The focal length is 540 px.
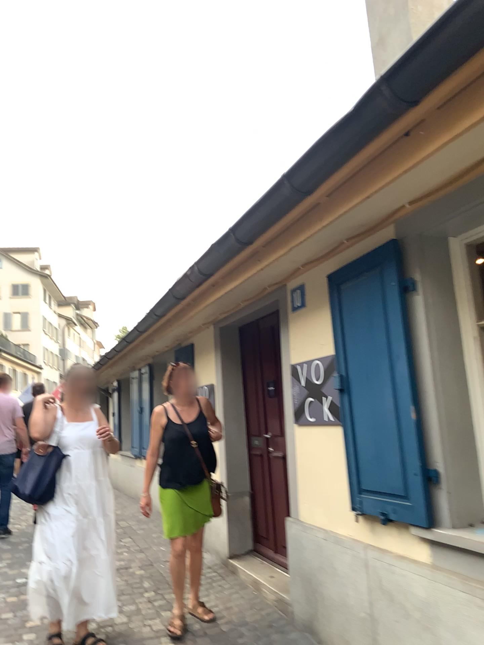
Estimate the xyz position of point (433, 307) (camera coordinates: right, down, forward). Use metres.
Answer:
(0.83, -0.06, 2.34)

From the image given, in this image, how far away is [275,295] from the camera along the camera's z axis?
12.7 feet

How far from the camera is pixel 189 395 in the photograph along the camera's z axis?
12.2ft

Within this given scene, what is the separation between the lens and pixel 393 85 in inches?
67.8

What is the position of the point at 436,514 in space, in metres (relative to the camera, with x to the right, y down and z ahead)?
(0.79, 0.79, 2.19)

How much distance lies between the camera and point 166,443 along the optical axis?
11.9ft

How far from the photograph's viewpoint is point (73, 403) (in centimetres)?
329

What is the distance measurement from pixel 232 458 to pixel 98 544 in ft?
5.62

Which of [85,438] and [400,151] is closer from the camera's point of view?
[400,151]

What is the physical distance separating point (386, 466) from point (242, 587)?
6.89 ft

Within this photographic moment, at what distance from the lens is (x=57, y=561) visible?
3.08 metres

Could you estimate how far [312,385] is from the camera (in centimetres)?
319

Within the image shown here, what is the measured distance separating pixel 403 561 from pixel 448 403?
0.74 meters

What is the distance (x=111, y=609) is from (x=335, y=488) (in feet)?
5.44

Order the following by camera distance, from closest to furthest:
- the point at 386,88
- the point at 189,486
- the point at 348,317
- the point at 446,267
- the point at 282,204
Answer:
the point at 386,88
the point at 446,267
the point at 282,204
the point at 348,317
the point at 189,486

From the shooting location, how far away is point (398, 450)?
2357mm

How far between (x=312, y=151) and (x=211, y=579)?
341 cm

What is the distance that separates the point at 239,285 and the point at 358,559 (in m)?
1.88

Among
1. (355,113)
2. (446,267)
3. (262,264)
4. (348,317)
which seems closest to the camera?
(355,113)

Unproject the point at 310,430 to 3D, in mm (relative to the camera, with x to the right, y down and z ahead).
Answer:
(396, 651, 3182)

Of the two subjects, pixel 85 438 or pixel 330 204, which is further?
pixel 85 438

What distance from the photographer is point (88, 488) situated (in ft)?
10.6

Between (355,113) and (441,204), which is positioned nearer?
(355,113)
